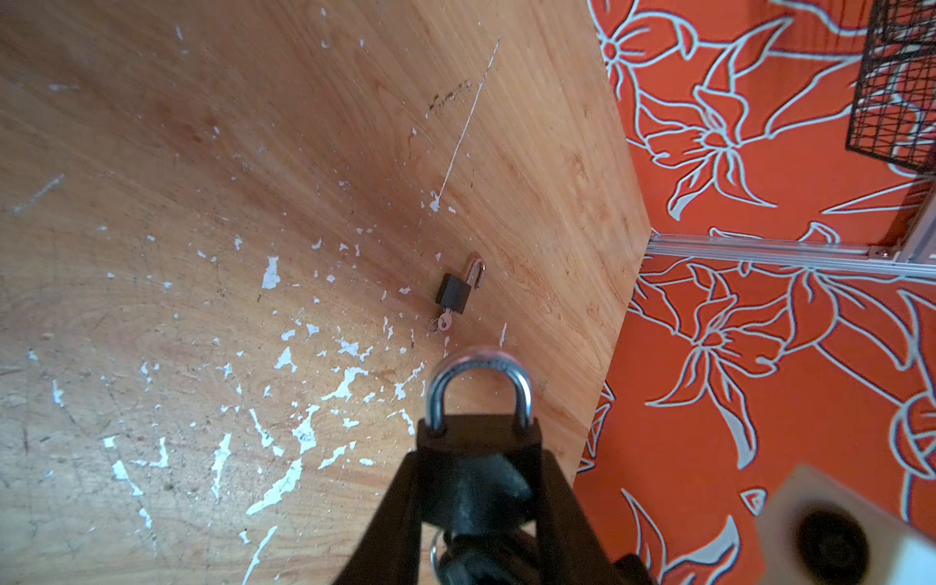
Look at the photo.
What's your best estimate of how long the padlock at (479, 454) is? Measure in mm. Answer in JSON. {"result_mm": 49}
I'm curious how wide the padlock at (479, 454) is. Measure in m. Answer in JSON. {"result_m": 0.033}
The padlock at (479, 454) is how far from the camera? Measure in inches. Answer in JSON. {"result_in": 3.3}
